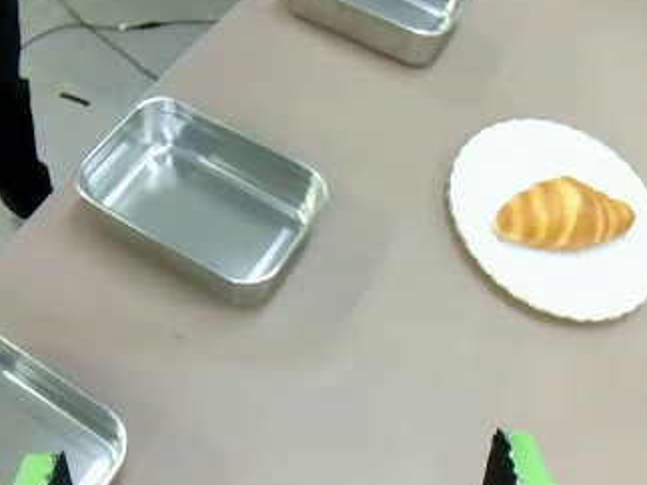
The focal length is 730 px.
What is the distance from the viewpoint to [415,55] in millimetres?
737

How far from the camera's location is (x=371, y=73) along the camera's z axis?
74.4cm

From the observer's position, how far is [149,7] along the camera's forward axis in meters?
2.03

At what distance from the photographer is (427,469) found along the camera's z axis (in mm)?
527

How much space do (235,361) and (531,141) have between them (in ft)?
1.23

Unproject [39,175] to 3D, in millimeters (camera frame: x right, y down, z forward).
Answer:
(-608, -149, 1476)

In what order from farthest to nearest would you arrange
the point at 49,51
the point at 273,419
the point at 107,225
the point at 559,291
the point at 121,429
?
the point at 49,51, the point at 559,291, the point at 107,225, the point at 273,419, the point at 121,429

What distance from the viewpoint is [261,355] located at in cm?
55.6

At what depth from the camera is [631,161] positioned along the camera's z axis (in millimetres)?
740

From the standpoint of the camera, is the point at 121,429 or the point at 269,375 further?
the point at 269,375

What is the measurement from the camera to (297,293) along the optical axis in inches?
23.32

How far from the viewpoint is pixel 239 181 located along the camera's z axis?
0.63 metres

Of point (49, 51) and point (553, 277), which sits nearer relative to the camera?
point (553, 277)

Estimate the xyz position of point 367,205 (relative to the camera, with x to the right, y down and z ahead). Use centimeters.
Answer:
(4.0, -3.3, 65.3)

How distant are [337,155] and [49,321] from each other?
30.3 cm

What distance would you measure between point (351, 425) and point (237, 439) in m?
0.09

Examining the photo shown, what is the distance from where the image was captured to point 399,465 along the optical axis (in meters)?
0.53

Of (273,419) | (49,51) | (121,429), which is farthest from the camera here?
(49,51)

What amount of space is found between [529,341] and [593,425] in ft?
0.30

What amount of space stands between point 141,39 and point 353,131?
1.45 metres

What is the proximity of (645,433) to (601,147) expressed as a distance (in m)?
0.30

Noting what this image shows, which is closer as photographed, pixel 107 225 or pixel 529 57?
pixel 107 225

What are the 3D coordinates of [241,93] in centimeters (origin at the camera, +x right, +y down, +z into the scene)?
(-7.9, -14.7, 70.3)
